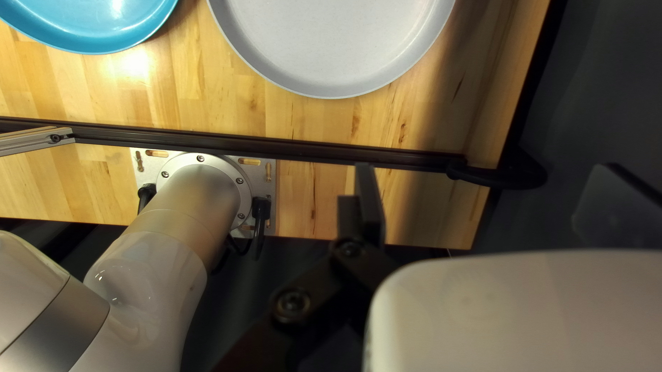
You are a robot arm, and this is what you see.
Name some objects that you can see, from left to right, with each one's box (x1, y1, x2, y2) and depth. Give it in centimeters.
- blue round plate: [0, 0, 177, 54], 39.6 cm
- gray round plate: [208, 0, 455, 99], 40.0 cm

